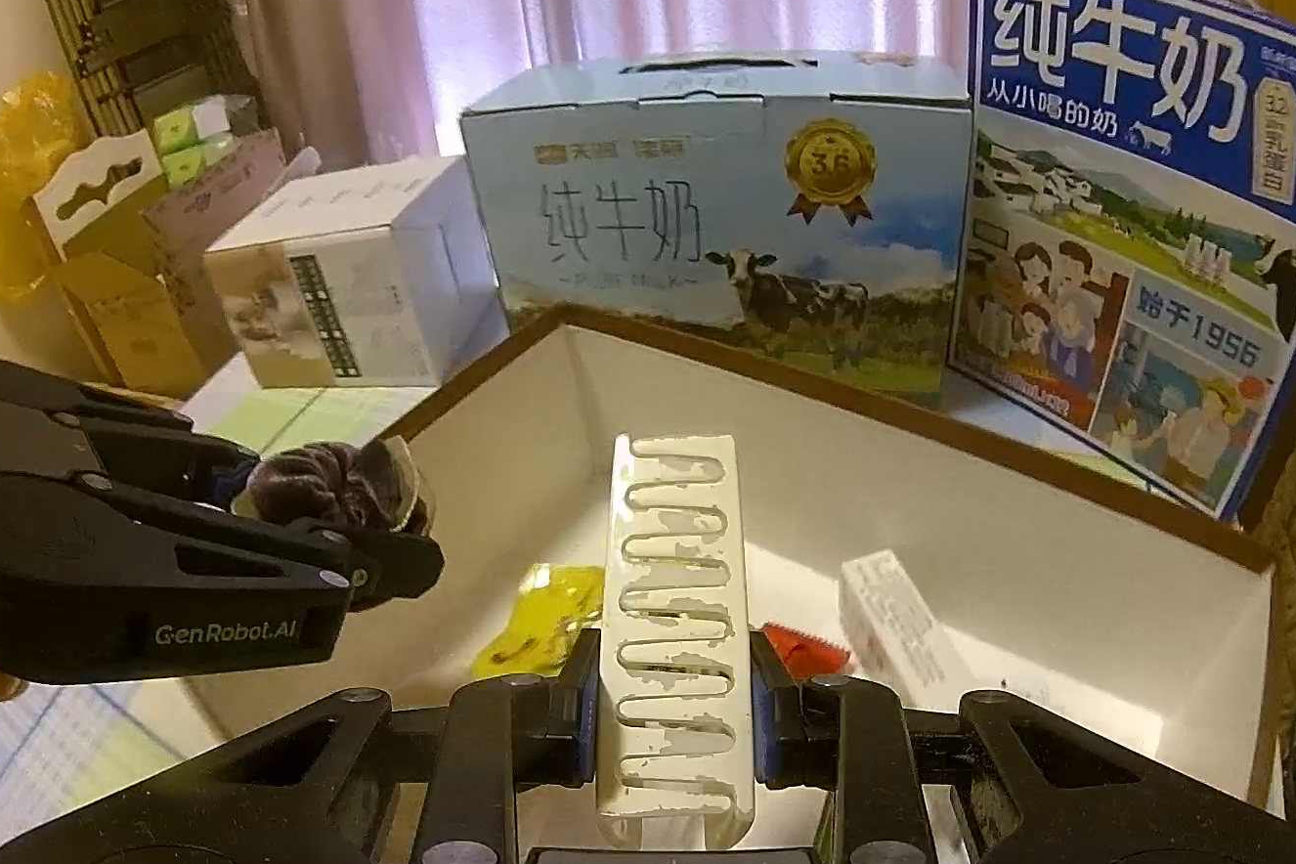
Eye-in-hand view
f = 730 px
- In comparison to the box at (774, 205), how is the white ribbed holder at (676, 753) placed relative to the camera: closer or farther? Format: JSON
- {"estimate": "closer"}
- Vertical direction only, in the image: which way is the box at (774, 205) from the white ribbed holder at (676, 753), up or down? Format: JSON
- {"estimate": "up"}
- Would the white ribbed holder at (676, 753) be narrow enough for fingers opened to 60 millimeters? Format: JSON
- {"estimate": true}
